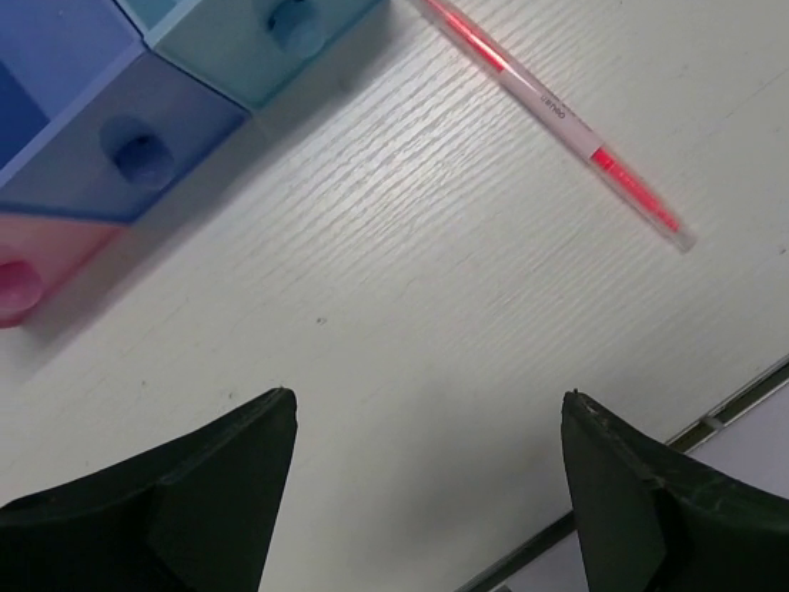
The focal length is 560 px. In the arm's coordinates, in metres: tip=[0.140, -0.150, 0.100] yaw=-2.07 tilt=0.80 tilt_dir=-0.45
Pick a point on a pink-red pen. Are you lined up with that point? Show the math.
Pink-red pen: pixel (515, 79)
Where the gripper would land if lowered vertically: (445, 360)
Gap right in the image ~ 0.028 m
Gap up in the image ~ 0.114 m
Image right, in the arm's axes = (cos(yaw), sin(yaw)) = (cos(-2.07), sin(-2.07)) = (-0.479, -0.878)
Image up, in the arm's axes = (-sin(yaw), cos(yaw)) = (0.878, -0.479)
Move = gap right * image right + gap up * image up = 0.028 * (-0.479, -0.878) + 0.114 * (0.878, -0.479) = (0.087, -0.079) m
Target = tip + move = (0.140, -0.150) + (0.087, -0.079) = (0.227, -0.229) m
Distance to move = sqrt(0.087**2 + (-0.079)**2) = 0.118 m
Lined up (within 0.02 m)? 0.118 >= 0.02, so no
